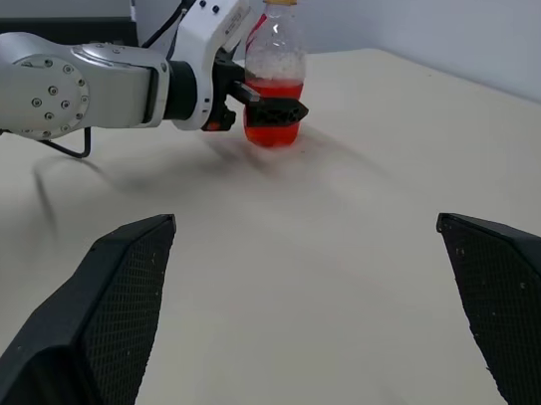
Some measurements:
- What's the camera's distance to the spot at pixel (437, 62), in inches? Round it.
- About 30 in.
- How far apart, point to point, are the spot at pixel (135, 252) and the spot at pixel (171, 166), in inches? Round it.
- About 13 in.
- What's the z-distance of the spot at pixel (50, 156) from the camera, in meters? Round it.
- About 0.38 m.
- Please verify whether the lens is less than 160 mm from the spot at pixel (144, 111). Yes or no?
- No.
